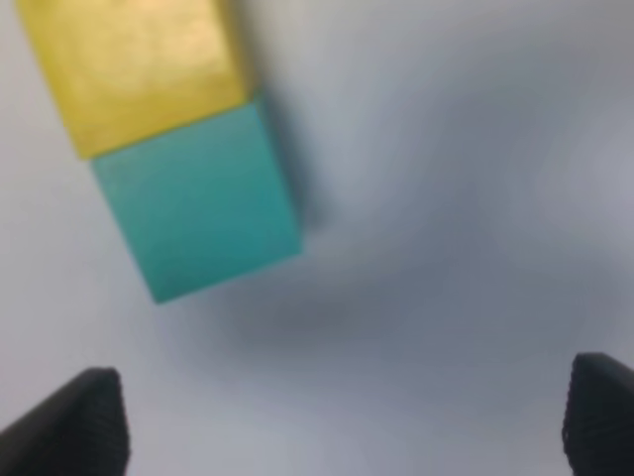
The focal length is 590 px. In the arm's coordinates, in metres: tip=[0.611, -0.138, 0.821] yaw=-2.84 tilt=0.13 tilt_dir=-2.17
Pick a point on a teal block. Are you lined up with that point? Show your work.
Teal block: pixel (196, 195)
Spot straight below the gripper: (309, 280)
Gap right in the image ≈ -0.028 m
Gap up in the image ≈ 0.034 m
Image right, in the arm's axes = (cos(yaw), sin(yaw)) = (cos(-2.84), sin(-2.84)) = (-0.955, -0.297)
Image up, in the arm's axes = (-sin(yaw), cos(yaw)) = (0.297, -0.955)
Move = gap right × image right + gap up × image up = -0.028 × (-0.955, -0.297) + 0.034 × (0.297, -0.955) = (0.037, -0.024) m
New position = tip + move = (0.611, -0.138) + (0.037, -0.024) = (0.648, -0.162) m
Length of the move = √(0.037² + (-0.024)²) = 0.044 m
Lined up (within 0.02 m)? 0.044 ≥ 0.02, so no
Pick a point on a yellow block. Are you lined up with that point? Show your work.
Yellow block: pixel (137, 68)
Spot straight below the gripper: (309, 280)
Gap right in the image ≈ -0.038 m
Gap up in the image ≈ 0.062 m
Image right, in the arm's axes = (cos(yaw), sin(yaw)) = (cos(-2.84), sin(-2.84)) = (-0.955, -0.297)
Image up, in the arm's axes = (-sin(yaw), cos(yaw)) = (0.297, -0.955)
Move = gap right × image right + gap up × image up = -0.038 × (-0.955, -0.297) + 0.062 × (0.297, -0.955) = (0.055, -0.048) m
New position = tip + move = (0.611, -0.138) + (0.055, -0.048) = (0.666, -0.186) m
Length of the move = √(0.055² + (-0.048)²) = 0.073 m
Lined up (within 0.02 m)? 0.073 ≥ 0.02, so no
